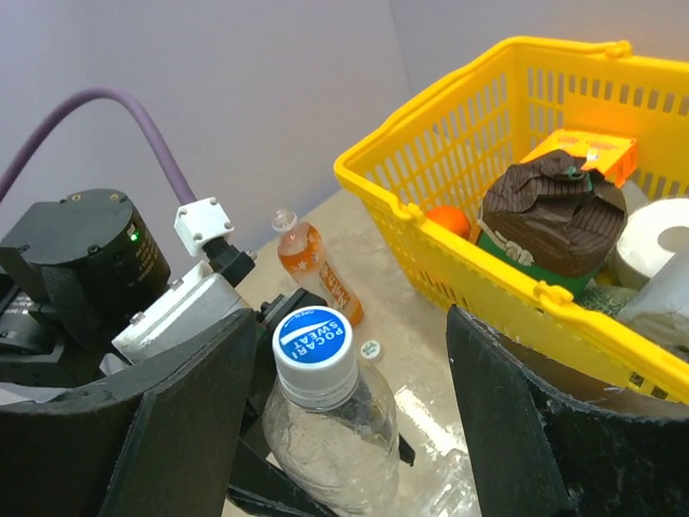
Operator: To approach the orange box at column 610, row 155, should a gripper at the image's centre head right or left in the picture?
Robot: right
Operator: Which half of the photo should I crop off to remove the orange box at column 610, row 155, left or right?
Robot: right
